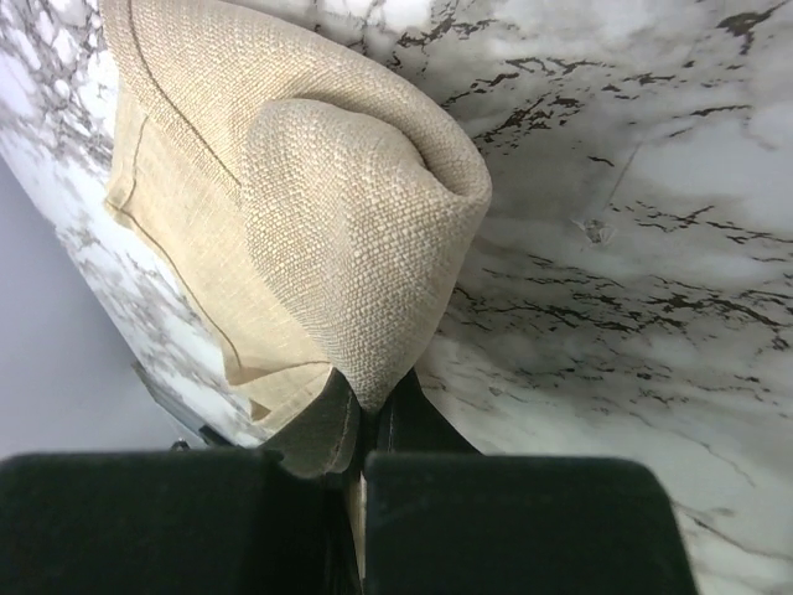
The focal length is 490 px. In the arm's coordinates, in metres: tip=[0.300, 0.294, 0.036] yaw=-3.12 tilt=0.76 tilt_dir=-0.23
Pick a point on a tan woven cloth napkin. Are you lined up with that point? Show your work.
Tan woven cloth napkin: at (310, 197)
Going straight down, the gripper lands at: (428, 325)
Offset right in the image: about 0.000 m
Offset up in the image: about 0.063 m
Image right, in the arm's axes = (cos(yaw), sin(yaw)) = (cos(-3.12), sin(-3.12)) = (-1.000, -0.022)
Image up, in the arm's axes = (-sin(yaw), cos(yaw)) = (0.022, -1.000)
Move = offset right * image right + offset up * image up = 0.000 * (-1.000, -0.022) + 0.063 * (0.022, -1.000) = (0.001, -0.063) m
New position = tip + move = (0.300, 0.294) + (0.001, -0.063) = (0.301, 0.231) m
Distance to move = sqrt(0.001^2 + (-0.063)^2) = 0.063 m
Lined up (within 0.02 m)? 0.063 >= 0.02, so no
